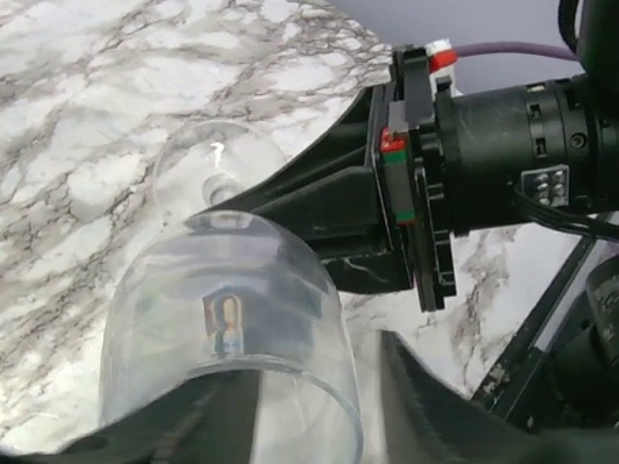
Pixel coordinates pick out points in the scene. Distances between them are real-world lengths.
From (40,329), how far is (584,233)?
0.332 m

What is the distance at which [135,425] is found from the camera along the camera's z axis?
84 mm

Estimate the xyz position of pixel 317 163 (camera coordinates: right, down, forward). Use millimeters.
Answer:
(4, -29, 230)

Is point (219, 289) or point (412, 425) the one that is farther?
point (219, 289)

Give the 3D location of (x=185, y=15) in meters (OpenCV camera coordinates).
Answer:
(-0.135, -0.236, 0.613)

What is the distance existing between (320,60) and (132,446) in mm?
582

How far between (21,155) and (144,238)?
0.128m

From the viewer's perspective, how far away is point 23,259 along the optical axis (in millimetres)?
389

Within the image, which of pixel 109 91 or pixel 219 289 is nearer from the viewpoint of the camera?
pixel 219 289

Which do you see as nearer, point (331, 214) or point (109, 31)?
point (331, 214)

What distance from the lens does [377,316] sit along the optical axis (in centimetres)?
41.3

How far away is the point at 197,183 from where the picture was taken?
18.27 inches

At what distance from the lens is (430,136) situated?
18.5 cm

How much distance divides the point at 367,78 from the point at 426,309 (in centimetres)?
44.1

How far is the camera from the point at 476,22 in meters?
0.613

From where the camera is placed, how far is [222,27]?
0.612 m

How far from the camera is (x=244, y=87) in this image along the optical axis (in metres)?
0.554

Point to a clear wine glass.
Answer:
(231, 338)
